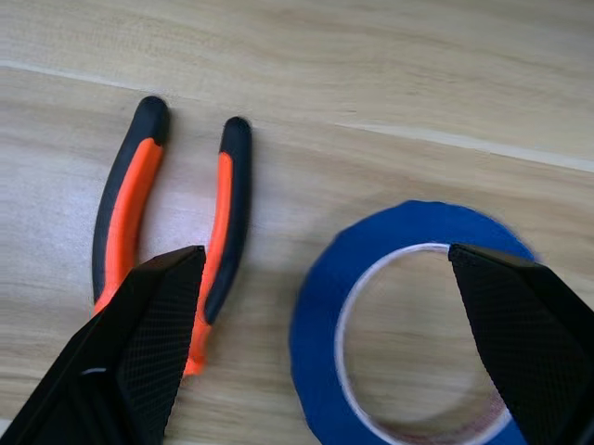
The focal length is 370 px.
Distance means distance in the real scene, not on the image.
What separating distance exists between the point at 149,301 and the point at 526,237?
170 millimetres

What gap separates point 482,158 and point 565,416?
13.6cm

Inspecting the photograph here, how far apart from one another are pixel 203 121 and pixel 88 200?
0.190ft

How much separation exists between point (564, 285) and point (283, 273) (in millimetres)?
100

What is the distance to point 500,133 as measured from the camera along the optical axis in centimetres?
17.7

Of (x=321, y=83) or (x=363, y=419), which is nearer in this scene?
(x=363, y=419)

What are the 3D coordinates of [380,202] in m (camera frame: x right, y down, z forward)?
(0.040, -0.009, 0.163)

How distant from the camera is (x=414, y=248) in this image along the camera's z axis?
6.27 inches

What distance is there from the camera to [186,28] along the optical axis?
0.166 m

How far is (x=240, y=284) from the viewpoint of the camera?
14.9 cm

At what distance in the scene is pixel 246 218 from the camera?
14.3cm

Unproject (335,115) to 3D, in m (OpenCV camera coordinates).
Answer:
(0.020, -0.049, 0.168)

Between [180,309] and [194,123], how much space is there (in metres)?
0.100

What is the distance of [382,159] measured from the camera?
167 millimetres

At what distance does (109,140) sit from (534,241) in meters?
0.196

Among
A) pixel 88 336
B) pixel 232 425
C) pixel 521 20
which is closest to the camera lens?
pixel 88 336

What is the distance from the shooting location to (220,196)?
0.141 m

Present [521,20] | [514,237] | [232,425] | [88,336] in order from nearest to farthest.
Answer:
[88,336]
[232,425]
[514,237]
[521,20]

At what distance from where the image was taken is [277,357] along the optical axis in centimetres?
14.7

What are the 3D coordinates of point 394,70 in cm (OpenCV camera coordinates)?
(4.9, -7.3, 17.5)

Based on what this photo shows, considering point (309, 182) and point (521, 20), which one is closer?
point (309, 182)

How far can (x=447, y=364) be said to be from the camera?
157mm

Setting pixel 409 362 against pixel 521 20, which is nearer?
pixel 409 362
